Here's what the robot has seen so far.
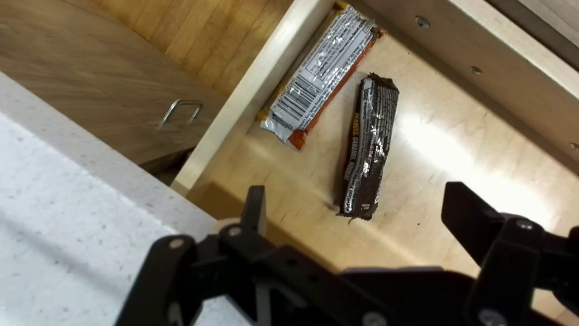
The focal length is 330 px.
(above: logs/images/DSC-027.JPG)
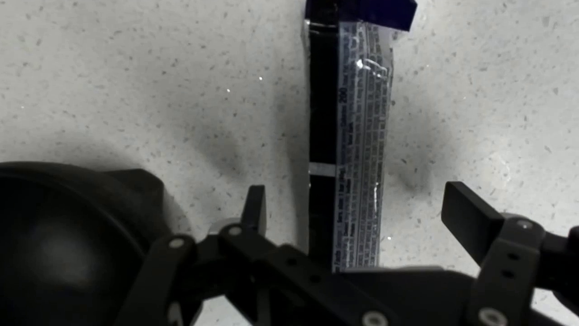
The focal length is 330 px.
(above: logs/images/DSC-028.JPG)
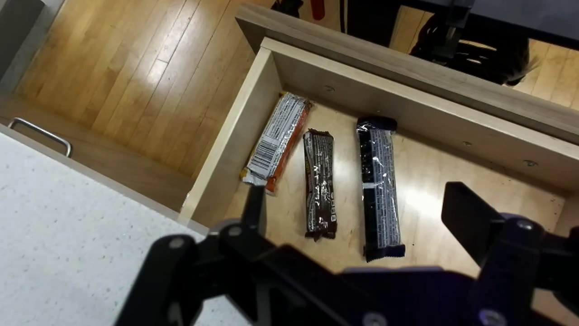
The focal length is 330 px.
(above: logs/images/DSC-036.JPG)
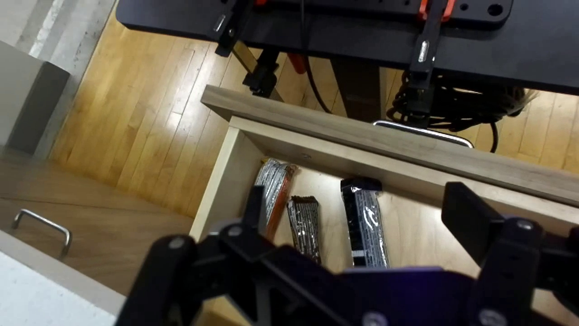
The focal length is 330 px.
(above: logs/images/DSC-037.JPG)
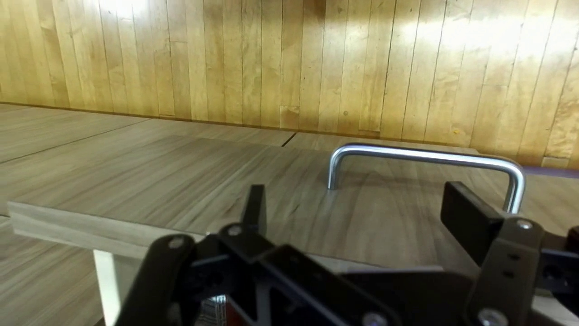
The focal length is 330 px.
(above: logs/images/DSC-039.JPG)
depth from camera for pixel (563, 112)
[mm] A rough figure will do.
Close to 785 mm.
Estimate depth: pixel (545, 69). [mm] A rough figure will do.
769 mm or so.
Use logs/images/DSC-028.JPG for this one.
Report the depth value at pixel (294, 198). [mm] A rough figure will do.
184 mm.
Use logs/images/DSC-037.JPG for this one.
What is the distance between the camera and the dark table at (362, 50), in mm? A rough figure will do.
Estimated at 332 mm.
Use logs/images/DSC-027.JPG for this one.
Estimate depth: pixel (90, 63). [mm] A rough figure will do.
Depth: 410 mm.
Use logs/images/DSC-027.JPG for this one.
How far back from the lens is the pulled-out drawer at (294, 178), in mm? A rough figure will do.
Roughly 308 mm from the viewpoint.
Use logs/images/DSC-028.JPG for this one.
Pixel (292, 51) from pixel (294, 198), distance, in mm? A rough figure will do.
It comes to 78 mm.
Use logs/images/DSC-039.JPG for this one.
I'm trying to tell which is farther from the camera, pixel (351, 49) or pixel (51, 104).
The farther one is pixel (51, 104).
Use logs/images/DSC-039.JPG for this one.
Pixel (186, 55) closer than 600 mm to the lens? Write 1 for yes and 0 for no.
0
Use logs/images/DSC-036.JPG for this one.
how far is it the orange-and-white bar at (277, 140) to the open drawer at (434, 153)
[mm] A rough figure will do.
Around 184 mm.
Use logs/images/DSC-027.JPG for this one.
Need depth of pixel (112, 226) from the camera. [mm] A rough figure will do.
About 158 mm from the camera.
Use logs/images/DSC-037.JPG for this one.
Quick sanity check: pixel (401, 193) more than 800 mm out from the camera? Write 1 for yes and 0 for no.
0
